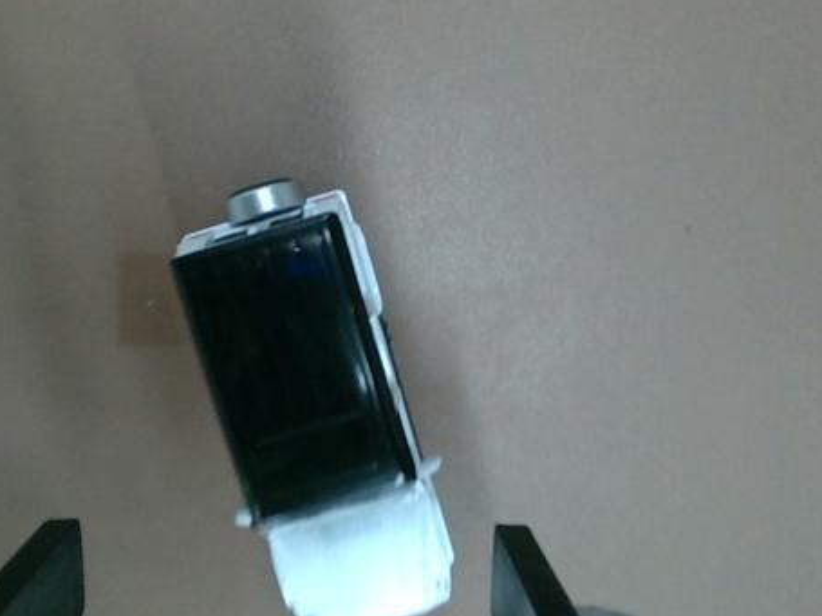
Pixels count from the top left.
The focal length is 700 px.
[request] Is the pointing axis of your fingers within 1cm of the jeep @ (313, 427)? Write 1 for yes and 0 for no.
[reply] 0
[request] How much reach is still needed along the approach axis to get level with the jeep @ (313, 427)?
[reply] about 1.0cm
